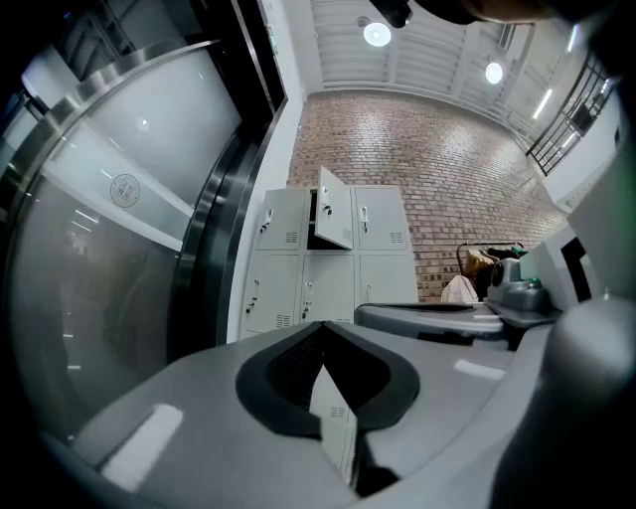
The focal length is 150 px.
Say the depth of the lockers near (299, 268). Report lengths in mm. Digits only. 769
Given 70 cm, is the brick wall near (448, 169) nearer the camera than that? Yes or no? no
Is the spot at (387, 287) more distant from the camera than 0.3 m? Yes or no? yes
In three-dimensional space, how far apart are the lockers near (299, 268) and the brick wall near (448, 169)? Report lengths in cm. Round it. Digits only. 217
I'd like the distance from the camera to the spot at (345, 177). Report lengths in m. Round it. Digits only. 1.47
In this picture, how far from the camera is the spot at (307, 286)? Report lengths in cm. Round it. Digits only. 73
